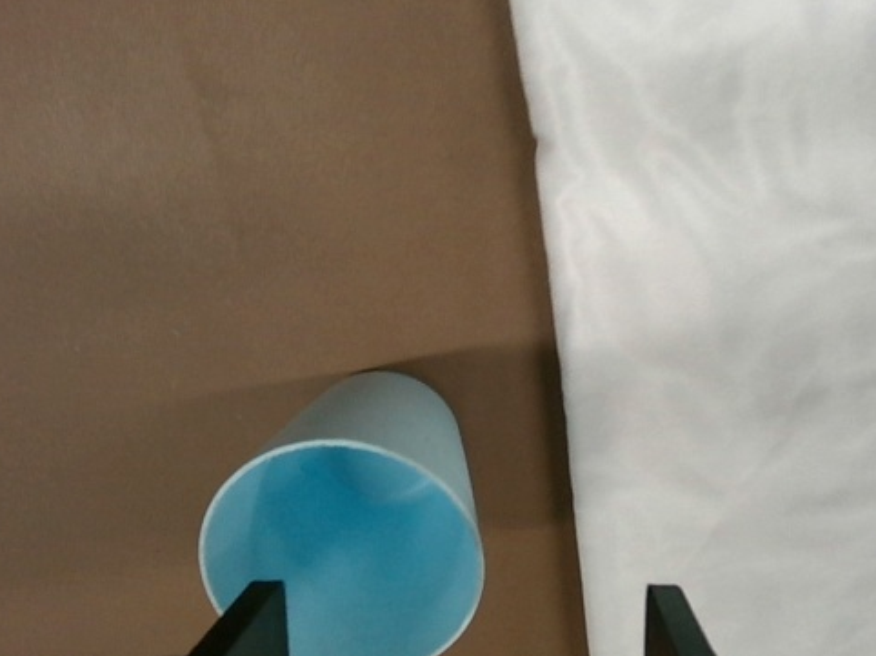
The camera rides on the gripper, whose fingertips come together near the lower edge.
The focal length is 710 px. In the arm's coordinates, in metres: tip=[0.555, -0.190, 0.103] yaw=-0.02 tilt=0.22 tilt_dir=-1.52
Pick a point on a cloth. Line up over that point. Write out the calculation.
Cloth: pixel (811, 289)
Going straight down, the gripper lands at: (470, 545)
Gap right in the image: about 0.117 m
Gap up in the image: about 0.061 m
Image right, in the arm's axes = (cos(yaw), sin(yaw)) = (cos(-0.02), sin(-0.02)) = (1.000, -0.020)
Image up, in the arm's axes = (-sin(yaw), cos(yaw)) = (0.020, 1.000)
Move = gap right * image right + gap up * image up = 0.117 * (1.000, -0.020) + 0.061 * (0.020, 1.000) = (0.118, 0.059) m
Goal = tip + move = (0.555, -0.190) + (0.118, 0.059) = (0.673, -0.131) m
Distance to move = sqrt(0.118^2 + 0.059^2) = 0.132 m
Lined up before the move (within 0.02 m)? 0.132 >= 0.02, so no
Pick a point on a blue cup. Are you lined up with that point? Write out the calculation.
Blue cup: pixel (349, 546)
Going straight down, the gripper lands at: (470, 545)
Gap right in the image: about -0.046 m
Gap up in the image: about -0.025 m
Image right, in the arm's axes = (cos(yaw), sin(yaw)) = (cos(-0.02), sin(-0.02)) = (1.000, -0.020)
Image up, in the arm's axes = (-sin(yaw), cos(yaw)) = (0.020, 1.000)
Move = gap right * image right + gap up * image up = -0.046 * (1.000, -0.020) + (-0.025) * (0.020, 1.000) = (-0.046, -0.024) m
Goal = tip + move = (0.555, -0.190) + (-0.046, -0.024) = (0.509, -0.214) m
Distance to move = sqrt((-0.046)^2 + (-0.024)^2) = 0.052 m
Lined up (within 0.02 m)? 0.052 >= 0.02, so no
